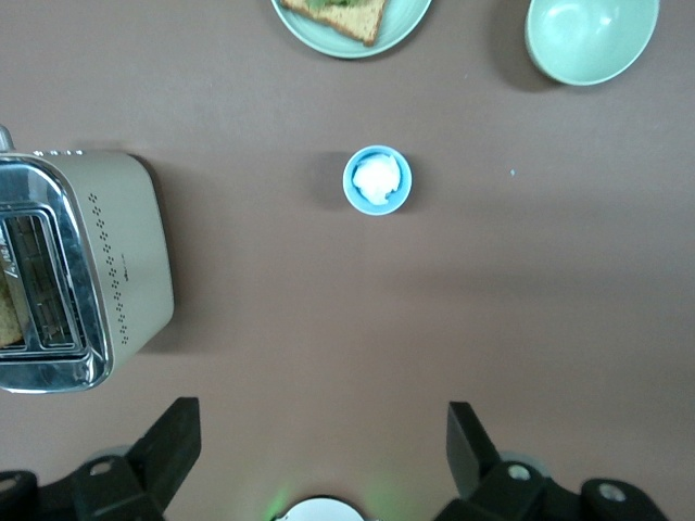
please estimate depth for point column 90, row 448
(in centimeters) 68.2cm
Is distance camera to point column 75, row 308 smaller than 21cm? No
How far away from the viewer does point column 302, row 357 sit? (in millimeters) 626mm
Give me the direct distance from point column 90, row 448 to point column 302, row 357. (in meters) 0.394m
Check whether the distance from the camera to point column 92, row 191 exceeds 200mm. Yes
